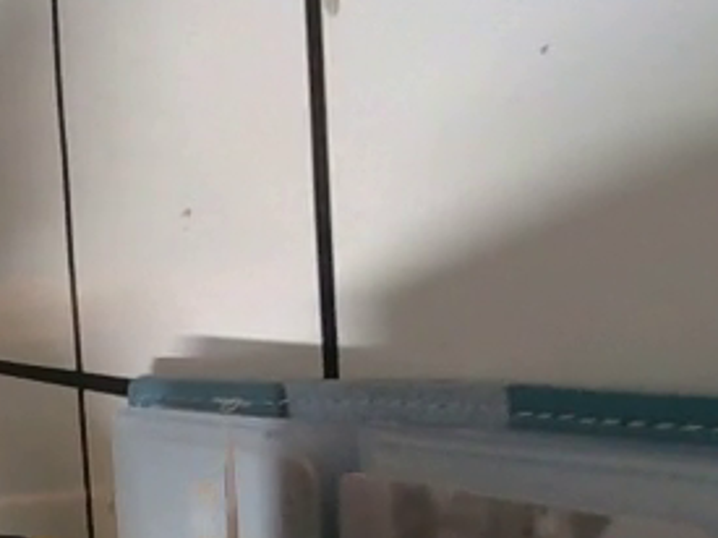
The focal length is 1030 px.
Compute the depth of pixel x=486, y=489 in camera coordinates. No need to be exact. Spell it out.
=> ten centimetres
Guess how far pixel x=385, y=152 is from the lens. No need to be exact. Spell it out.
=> thirteen centimetres
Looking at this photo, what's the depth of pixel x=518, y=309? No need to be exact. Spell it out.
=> eleven centimetres
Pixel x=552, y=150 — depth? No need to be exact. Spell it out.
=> eleven centimetres
